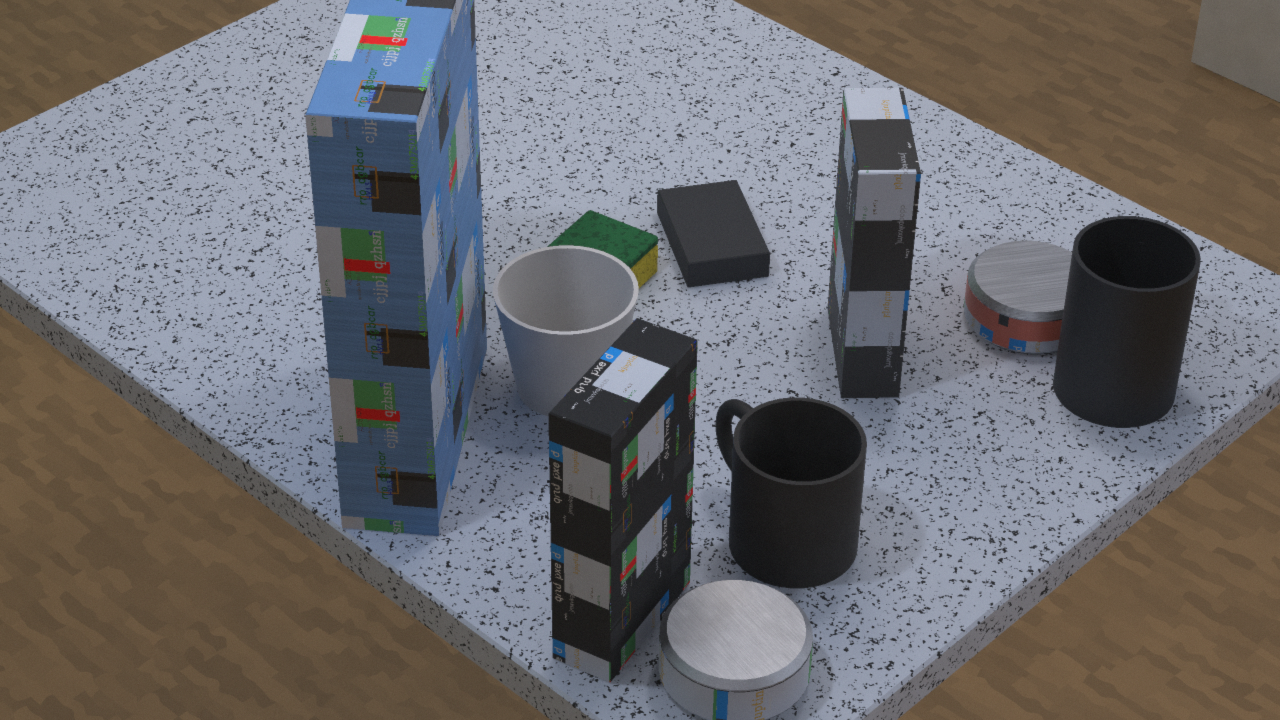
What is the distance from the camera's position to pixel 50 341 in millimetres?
1670

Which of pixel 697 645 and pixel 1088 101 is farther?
pixel 1088 101

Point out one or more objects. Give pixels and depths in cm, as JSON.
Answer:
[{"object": "can", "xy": [1018, 295], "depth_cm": 162.1}, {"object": "mug", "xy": [1124, 325], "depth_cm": 152.4}]

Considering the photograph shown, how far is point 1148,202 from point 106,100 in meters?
1.608

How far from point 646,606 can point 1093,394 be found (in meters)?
0.339

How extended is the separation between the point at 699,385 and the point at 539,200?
228mm

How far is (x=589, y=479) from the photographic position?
131.3cm

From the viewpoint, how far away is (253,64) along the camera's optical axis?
1889 millimetres

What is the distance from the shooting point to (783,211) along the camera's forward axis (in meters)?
1.750

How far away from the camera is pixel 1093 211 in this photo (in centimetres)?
175.4

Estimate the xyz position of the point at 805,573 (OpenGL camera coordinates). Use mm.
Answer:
(96, -124, -1453)

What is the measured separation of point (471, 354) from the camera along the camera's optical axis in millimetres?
1562

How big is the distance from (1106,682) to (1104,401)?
3.159 feet

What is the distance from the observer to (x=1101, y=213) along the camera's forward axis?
175.2cm

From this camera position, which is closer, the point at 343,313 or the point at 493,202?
the point at 343,313

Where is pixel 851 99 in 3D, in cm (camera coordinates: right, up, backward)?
(13.0, 16.0, -154.4)

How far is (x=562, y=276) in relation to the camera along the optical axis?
1.593 meters

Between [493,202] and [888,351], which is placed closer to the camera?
[888,351]
